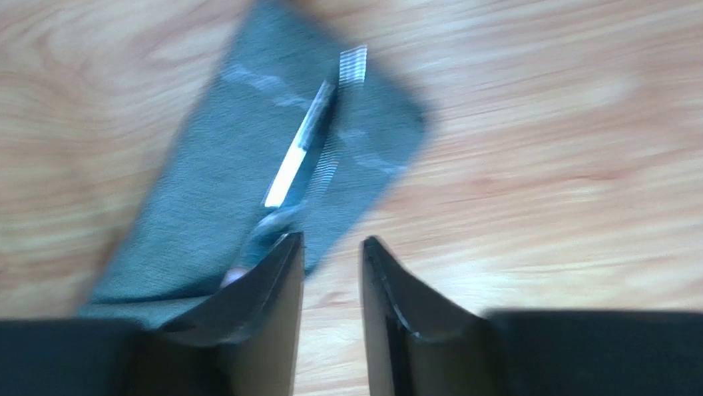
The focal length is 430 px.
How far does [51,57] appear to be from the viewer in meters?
0.18

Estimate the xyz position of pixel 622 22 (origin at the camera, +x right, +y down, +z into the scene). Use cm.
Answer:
(11.4, -7.4, 18.4)

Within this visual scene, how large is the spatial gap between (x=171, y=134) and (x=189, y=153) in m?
0.03

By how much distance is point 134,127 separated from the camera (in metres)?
0.20

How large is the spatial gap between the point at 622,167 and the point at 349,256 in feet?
0.48

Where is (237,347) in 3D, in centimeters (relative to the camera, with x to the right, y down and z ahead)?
(-1.5, 2.0, 5.6)

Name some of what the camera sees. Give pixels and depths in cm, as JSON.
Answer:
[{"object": "silver utensil", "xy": [297, 162], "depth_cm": 18.8}, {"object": "case", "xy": [212, 208], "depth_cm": 19.7}]

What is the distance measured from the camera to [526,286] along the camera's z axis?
0.26 metres

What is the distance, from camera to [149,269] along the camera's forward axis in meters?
0.21

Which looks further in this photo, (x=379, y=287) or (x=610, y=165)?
(x=610, y=165)

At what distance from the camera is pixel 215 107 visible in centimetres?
16.4

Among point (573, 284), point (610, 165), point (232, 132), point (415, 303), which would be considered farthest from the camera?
point (573, 284)

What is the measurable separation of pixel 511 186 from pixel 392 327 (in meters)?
0.17

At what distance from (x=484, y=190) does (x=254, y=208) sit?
0.12 metres

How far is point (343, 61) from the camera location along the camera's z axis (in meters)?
0.17

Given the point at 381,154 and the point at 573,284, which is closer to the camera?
the point at 381,154

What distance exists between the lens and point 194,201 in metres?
0.19

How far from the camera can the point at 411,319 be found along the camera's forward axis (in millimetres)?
77
